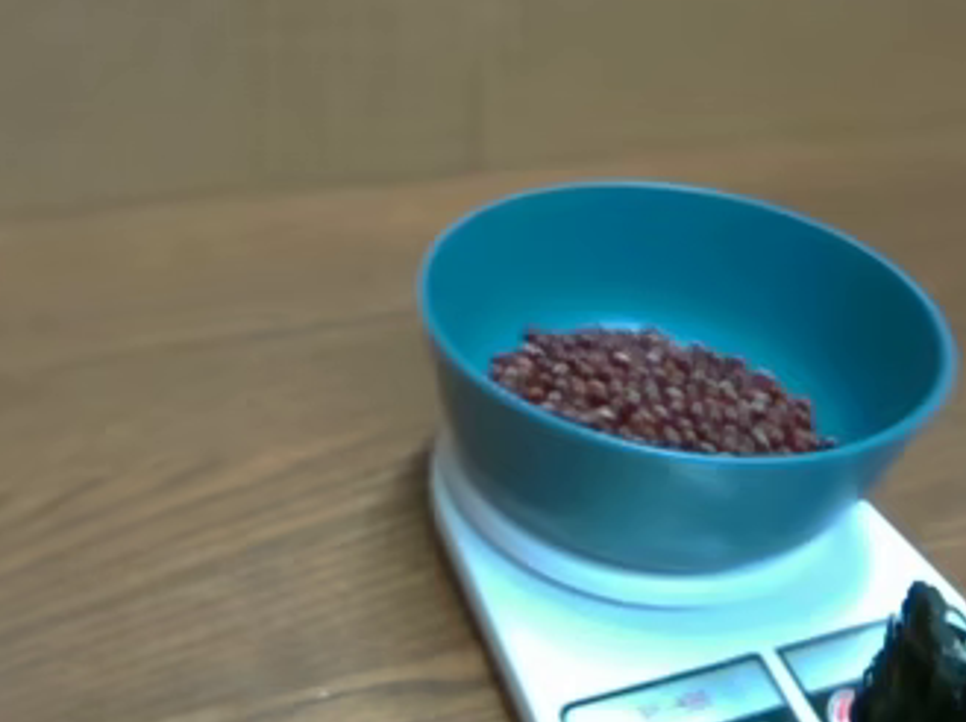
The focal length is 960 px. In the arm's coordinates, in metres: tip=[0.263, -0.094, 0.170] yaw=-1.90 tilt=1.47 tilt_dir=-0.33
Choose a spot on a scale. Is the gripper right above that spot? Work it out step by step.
Scale: pixel (679, 676)
Going straight down, the gripper lands: below the picture
Error right in the picture ≈ 0.078 m
Error up in the picture ≈ 0.124 m
Picture right, in the arm's axes = (cos(yaw), sin(yaw)) = (cos(-1.90), sin(-1.90)) = (-0.323, -0.946)
Picture up, in the arm's axes = (-sin(yaw), cos(yaw)) = (0.946, -0.323)
Move = error right * picture right + error up * picture up = 0.078 * (-0.323, -0.946) + 0.124 * (0.946, -0.323) = (0.092, -0.114) m
Target = tip + move = (0.263, -0.094) + (0.092, -0.114) = (0.355, -0.208) m
Length of the move = sqrt(0.092^2 + (-0.114)^2) = 0.146 m
Lined up (within 0.02 m)? 0.146 >= 0.02, so no
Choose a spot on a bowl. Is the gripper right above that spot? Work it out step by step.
Bowl: pixel (691, 262)
Going straight down, the gripper lands: below the picture
Error right in the picture ≈ 0.105 m
Error up in the picture ≈ 0.278 m
Picture right, in the arm's axes = (cos(yaw), sin(yaw)) = (cos(-1.90), sin(-1.90)) = (-0.323, -0.946)
Picture up, in the arm's axes = (-sin(yaw), cos(yaw)) = (0.946, -0.323)
Move = error right * picture right + error up * picture up = 0.105 * (-0.323, -0.946) + 0.278 * (0.946, -0.323) = (0.229, -0.189) m
Target = tip + move = (0.263, -0.094) + (0.229, -0.189) = (0.492, -0.283) m
Length of the move = sqrt(0.229^2 + (-0.189)^2) = 0.297 m
Lined up (within 0.02 m)? 0.297 >= 0.02, so no
